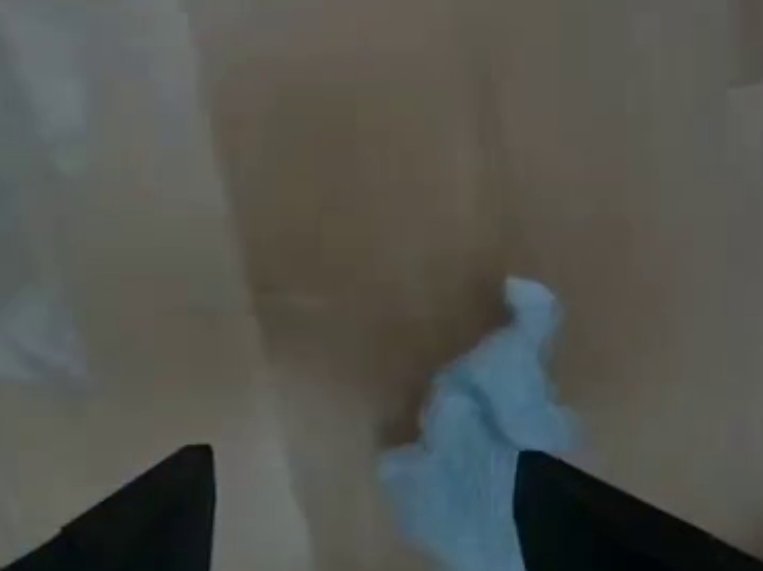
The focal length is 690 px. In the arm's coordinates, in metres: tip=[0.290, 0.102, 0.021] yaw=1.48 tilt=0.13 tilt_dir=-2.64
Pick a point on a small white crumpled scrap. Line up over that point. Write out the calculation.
Small white crumpled scrap: pixel (479, 475)
Going straight down, the gripper lands at: (358, 424)
Offset right in the image ≈ 0.023 m
Offset up in the image ≈ -0.007 m
Image right, in the arm's axes = (cos(yaw), sin(yaw)) = (cos(1.48), sin(1.48)) = (0.091, 0.996)
Image up, in the arm's axes = (-sin(yaw), cos(yaw)) = (-0.996, 0.091)
Move = offset right × image right + offset up × image up = 0.023 × (0.091, 0.996) + (-0.007) × (-0.996, 0.091) = (0.009, 0.022) m
Target = tip + move = (0.290, 0.102) + (0.009, 0.022) = (0.299, 0.124) m
Distance to move = √(0.009² + 0.022²) = 0.024 m
Lined up to begin with (within 0.02 m)? 0.024 ≥ 0.02, so no
